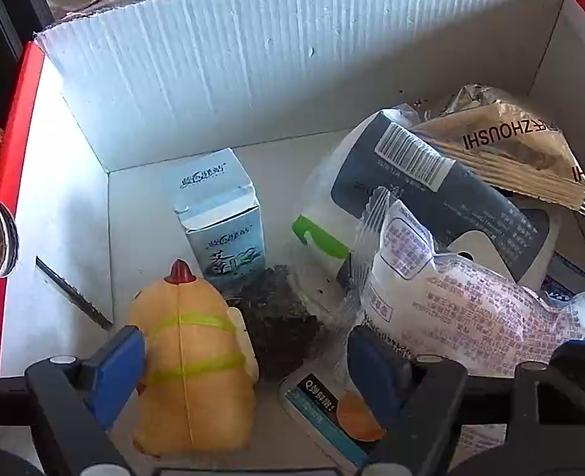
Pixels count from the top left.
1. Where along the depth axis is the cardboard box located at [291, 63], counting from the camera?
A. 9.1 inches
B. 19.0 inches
A
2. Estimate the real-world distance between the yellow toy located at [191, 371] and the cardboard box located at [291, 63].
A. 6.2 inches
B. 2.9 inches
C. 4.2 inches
A
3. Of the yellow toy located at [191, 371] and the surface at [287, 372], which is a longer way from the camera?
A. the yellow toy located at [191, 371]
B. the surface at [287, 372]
B
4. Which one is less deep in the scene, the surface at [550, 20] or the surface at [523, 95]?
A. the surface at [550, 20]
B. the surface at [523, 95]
A
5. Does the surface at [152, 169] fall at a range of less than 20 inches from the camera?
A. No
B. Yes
B
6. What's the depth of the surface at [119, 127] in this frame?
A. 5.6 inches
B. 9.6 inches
B
